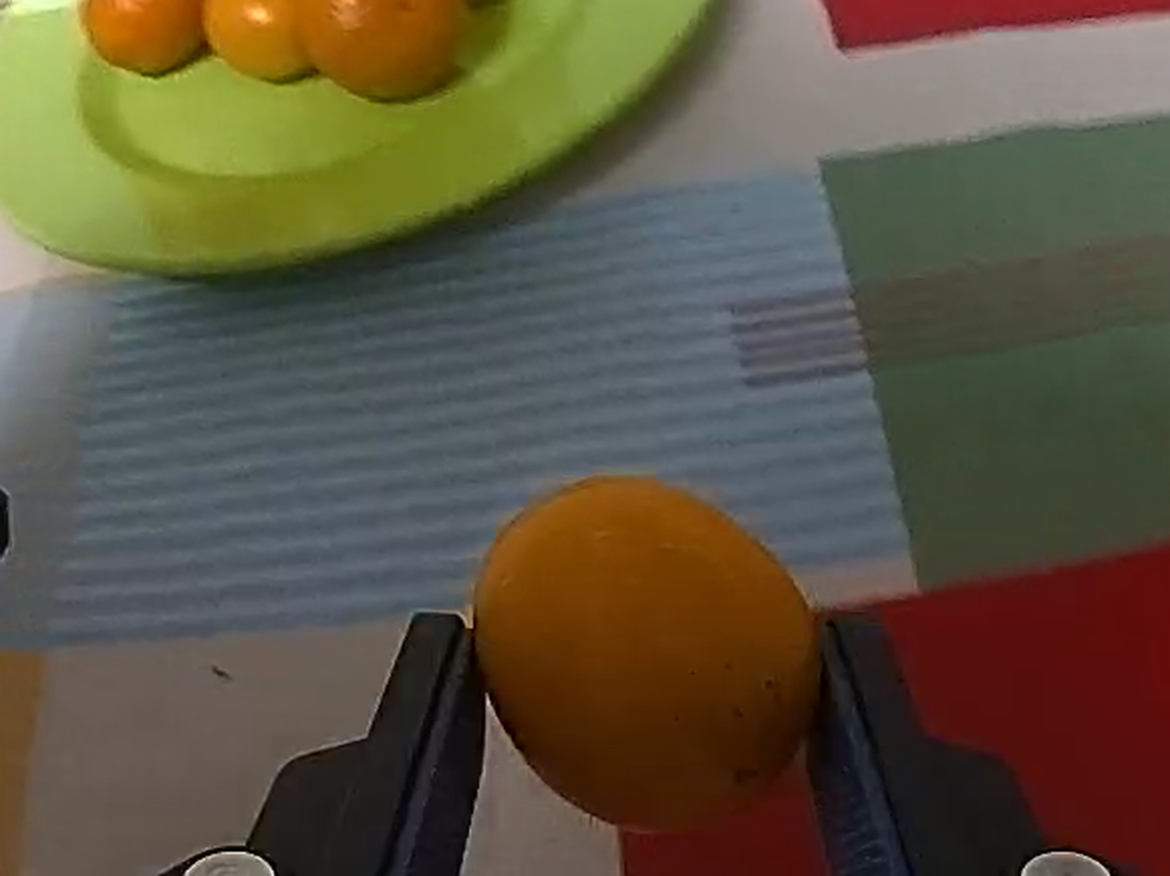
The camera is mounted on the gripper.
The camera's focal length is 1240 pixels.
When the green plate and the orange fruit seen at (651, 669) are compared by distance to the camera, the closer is the orange fruit.
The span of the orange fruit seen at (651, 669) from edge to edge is 0.03 meters.
